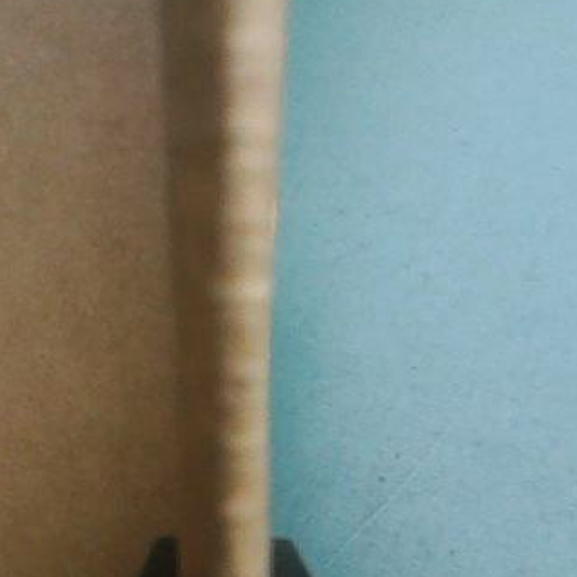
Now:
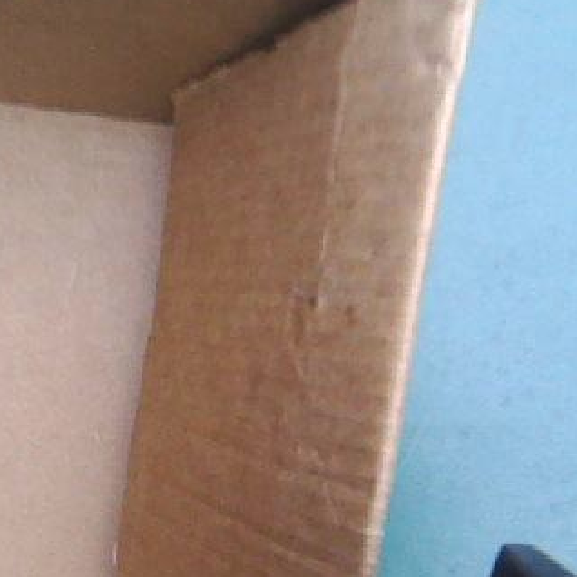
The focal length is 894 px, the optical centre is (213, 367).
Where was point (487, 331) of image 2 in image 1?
[510, 366]
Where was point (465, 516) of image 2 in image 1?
[470, 510]
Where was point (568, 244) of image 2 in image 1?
out of view
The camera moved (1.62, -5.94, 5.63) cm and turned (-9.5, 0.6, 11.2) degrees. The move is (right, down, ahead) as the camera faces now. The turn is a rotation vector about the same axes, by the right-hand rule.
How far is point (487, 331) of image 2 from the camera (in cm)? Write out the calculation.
Same point in image 1: (510, 366)
Lens distortion: small
With the camera's turn undone = (510, 366) rotated by (9.5, -0.6, -11.2) degrees = (485, 159)
Disparity in y = 159 - 331 = -172 px
Pixels from centre = 159 - 367 = -208 px
Depth = (focal length × move down - pixels from centre × move ahead) / disparity = (894 × (-5.94) - (-208) × 5.63) / (-172) = (-5310.36 - (-1171.04)) / (-172) = -4139.32 / (-172) = 24.1 cm
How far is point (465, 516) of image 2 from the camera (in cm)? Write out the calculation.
Same point in image 1: (470, 510)
Lens distortion: small
With the camera's turn undone = (470, 510) rotated by (9.5, -0.6, -11.2) degrees = (466, 310)
Disparity in y = 310 - 516 = -206 px
Pixels from centre = 310 - 367 = -57 px
Depth = (focal length × move down - pixels from centre × move ahead) / disparity = (894 × (-5.94) - (-57) × 5.63) / (-206) = (-5310.36 - (-320.91)) / (-206) = -4989.45 / (-206) = 24.2 cm
